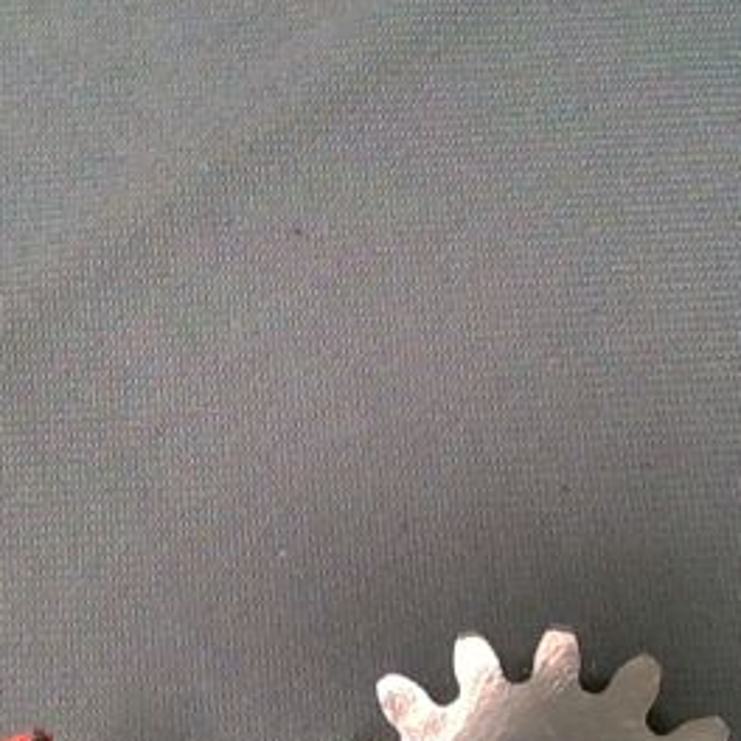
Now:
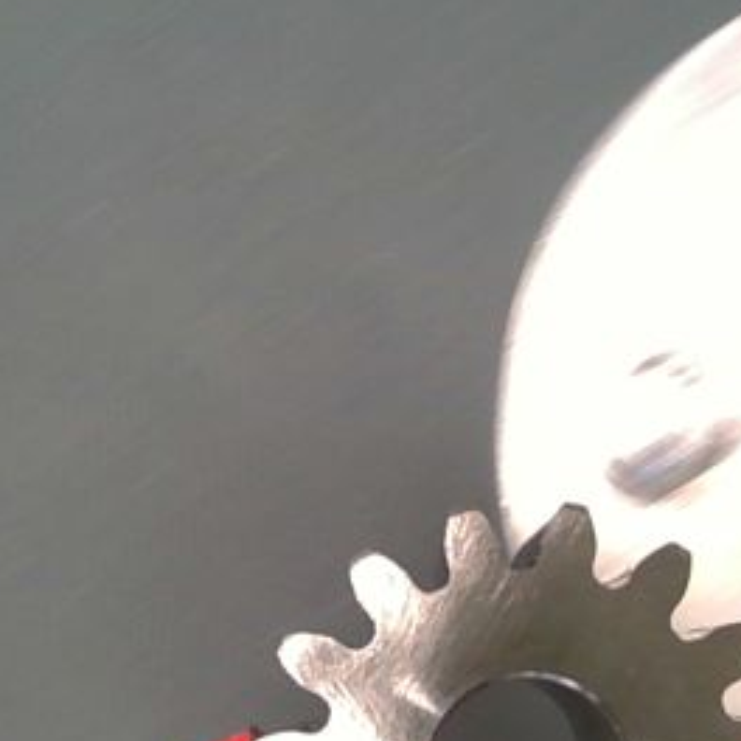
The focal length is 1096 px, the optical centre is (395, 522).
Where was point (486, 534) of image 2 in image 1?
moved
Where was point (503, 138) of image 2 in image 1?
out of view
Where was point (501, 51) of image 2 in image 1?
out of view
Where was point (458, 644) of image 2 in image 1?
moved
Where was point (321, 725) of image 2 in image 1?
on the gripper
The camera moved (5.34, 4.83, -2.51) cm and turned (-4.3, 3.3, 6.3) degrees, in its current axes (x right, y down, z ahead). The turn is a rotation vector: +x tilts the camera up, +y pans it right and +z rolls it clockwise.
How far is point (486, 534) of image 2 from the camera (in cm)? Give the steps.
Match in image 1: it moved, so can't triangulate
Estimated depth ≈ 8.2 cm
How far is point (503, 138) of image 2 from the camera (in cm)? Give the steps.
Match in image 1: out of view, so can't triangulate
Estimated depth ≈ 15.1 cm
